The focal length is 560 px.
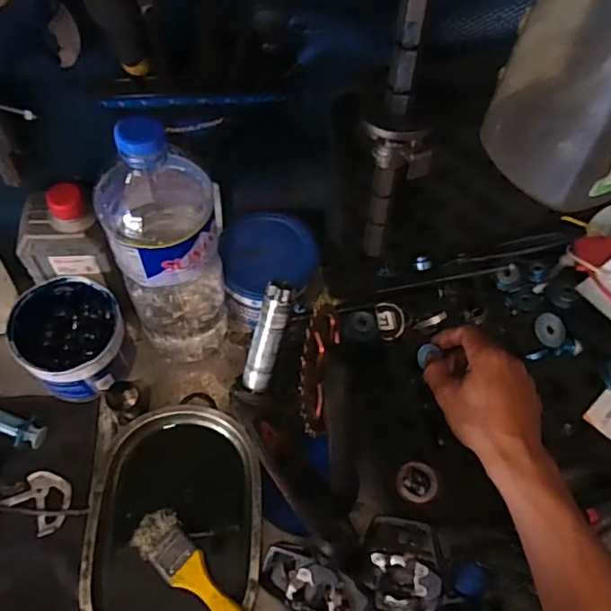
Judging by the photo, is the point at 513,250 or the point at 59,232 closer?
the point at 59,232

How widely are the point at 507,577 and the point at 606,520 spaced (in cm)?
13.9

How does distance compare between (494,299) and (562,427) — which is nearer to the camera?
(562,427)

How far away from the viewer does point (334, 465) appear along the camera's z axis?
51.2 cm

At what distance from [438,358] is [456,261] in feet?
0.463

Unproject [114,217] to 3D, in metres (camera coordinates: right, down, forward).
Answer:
(-0.140, -0.064, 0.412)

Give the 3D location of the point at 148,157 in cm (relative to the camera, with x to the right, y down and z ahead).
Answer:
(-10.5, -9.9, 37.6)

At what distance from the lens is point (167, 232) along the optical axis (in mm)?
446

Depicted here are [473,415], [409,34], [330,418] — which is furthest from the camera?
[330,418]

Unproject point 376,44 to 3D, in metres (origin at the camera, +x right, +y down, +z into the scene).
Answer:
(0.050, -0.186, 0.400)

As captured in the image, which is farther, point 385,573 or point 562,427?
point 562,427

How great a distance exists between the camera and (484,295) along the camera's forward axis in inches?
24.71

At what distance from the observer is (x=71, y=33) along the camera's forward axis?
0.390 meters

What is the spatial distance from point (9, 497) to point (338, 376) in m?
0.334

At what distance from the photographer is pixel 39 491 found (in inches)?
21.34

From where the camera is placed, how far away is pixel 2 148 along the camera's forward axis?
455 millimetres

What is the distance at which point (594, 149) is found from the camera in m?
0.190

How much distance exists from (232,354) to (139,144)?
0.310 metres

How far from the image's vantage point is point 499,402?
46.1cm

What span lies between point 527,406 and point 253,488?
0.262 metres

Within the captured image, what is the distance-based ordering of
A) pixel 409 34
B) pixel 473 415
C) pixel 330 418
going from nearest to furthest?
pixel 409 34 < pixel 473 415 < pixel 330 418

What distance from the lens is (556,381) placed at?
0.583 metres

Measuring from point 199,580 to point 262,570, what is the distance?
0.182 ft
